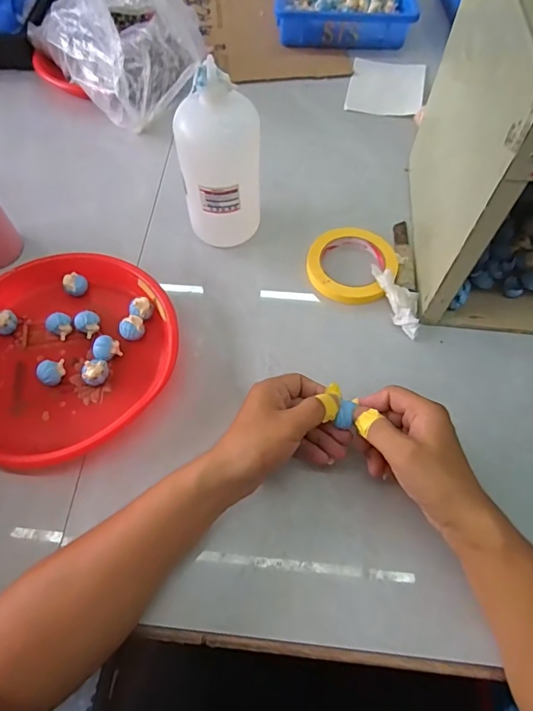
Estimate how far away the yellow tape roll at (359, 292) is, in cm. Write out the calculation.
Edge pixels: (305, 265), (399, 265)
Physical size ≈ 11.5 cm
Size in pixels = 399 - 305 = 94 px
Focal length ≈ 460 px
Depth = focal length · physical size / size in pixels = 460 · 11.5 / 94 = 56.3 cm
